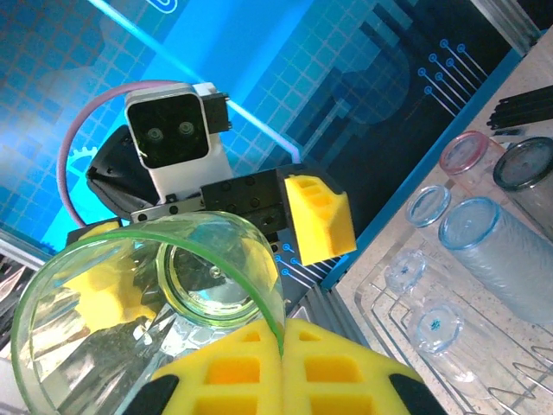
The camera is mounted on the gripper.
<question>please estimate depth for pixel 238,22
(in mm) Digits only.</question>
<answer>665</answer>
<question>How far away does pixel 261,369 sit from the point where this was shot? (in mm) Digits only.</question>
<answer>66</answer>
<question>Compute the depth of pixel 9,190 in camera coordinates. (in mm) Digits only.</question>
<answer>699</answer>
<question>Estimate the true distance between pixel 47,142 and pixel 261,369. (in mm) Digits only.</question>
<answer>791</answer>
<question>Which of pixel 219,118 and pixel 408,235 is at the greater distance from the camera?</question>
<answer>pixel 408,235</answer>
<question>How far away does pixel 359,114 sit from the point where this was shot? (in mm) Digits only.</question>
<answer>752</answer>
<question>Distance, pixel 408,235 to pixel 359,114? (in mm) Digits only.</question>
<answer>286</answer>
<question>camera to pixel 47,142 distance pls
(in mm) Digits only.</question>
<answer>681</answer>
